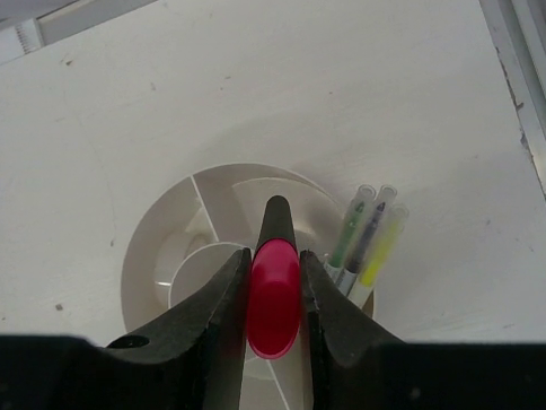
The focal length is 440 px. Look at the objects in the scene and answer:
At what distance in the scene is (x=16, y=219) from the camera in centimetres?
38.9

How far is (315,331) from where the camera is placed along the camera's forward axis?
8.2 cm

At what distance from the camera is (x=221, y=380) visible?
81mm

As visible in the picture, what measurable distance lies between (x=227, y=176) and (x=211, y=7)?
17.2 cm

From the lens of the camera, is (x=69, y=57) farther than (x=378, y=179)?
Yes

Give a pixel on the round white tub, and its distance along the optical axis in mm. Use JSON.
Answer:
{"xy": [147, 240], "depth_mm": 268}

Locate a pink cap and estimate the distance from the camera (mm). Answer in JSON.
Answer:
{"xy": [273, 306], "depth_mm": 136}

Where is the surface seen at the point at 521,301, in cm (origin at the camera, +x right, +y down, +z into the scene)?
(17.5, 6.7, 29.9)

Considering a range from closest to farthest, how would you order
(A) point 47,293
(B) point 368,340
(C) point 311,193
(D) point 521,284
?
(B) point 368,340 → (C) point 311,193 → (D) point 521,284 → (A) point 47,293

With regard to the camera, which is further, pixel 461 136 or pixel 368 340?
pixel 461 136

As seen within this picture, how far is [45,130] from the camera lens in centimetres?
38.5

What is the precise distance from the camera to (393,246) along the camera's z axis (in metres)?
0.32

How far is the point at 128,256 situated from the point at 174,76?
0.544ft

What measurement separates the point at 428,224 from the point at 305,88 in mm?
137

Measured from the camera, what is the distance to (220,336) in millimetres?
82

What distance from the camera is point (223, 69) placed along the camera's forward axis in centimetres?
35.1

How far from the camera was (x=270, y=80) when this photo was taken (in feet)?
1.12

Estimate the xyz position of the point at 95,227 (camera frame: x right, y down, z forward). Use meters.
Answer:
(-0.147, 0.019, 0.372)

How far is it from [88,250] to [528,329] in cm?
34.4
